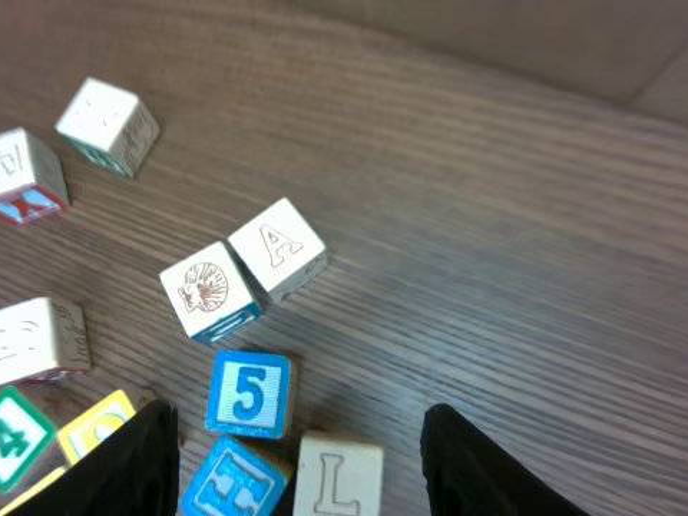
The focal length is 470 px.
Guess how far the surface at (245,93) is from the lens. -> About 24.9 centimeters.
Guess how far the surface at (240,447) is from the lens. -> About 17.1 centimeters.
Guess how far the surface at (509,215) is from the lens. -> About 23.1 centimeters.
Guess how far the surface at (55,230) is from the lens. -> About 22.5 centimeters.
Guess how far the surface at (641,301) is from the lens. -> About 22.0 centimeters.
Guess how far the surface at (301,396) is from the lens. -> About 20.5 centimeters.
